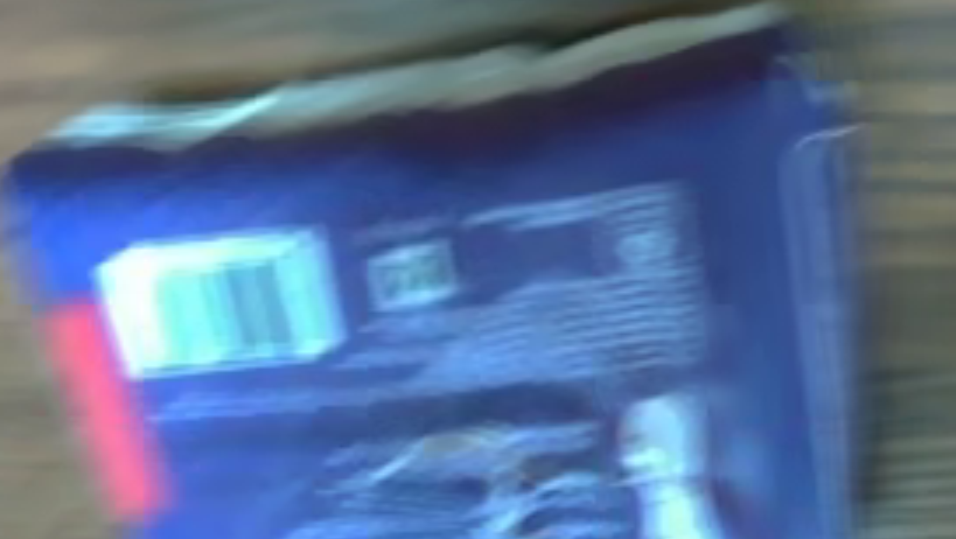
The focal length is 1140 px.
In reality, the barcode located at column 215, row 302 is 0.019 metres wide.
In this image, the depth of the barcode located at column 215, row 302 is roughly 0.168 metres.
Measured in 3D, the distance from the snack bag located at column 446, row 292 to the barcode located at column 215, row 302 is 0.035 metres.
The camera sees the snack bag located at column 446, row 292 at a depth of 0.163 metres.
